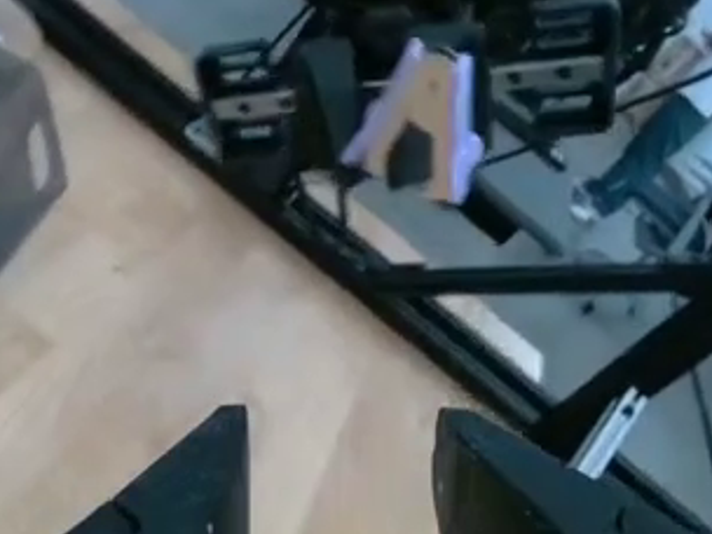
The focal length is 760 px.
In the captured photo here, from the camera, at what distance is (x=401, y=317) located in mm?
714

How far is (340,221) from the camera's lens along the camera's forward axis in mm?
735

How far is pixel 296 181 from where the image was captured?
2.371 feet

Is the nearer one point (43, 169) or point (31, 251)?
point (43, 169)

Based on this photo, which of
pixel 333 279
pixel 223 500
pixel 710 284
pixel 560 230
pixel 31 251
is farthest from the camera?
pixel 560 230

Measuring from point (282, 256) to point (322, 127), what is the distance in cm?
34.5

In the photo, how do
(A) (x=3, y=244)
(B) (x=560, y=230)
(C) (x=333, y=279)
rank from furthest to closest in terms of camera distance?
(B) (x=560, y=230) > (C) (x=333, y=279) > (A) (x=3, y=244)

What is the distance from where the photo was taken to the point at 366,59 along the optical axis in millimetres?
348

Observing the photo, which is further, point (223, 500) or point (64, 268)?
point (64, 268)

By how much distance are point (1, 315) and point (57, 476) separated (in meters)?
0.109

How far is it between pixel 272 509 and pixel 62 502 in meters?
0.139

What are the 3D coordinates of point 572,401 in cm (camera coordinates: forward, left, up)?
(71.7, -19.5, -12.4)

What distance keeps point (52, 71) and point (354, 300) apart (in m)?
0.341

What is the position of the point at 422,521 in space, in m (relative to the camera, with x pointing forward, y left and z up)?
(0.550, -0.047, -0.184)

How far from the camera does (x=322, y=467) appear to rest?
52.1 centimetres

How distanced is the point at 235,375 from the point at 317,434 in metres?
0.073

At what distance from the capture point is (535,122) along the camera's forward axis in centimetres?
34.8

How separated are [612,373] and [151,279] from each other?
41.3 centimetres

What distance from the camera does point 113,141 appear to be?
635 mm

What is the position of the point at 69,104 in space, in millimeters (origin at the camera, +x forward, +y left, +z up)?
(633, 247, 140)

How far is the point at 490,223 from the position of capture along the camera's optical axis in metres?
1.027

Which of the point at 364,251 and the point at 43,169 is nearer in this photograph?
the point at 43,169

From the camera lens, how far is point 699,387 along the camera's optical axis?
4260 mm
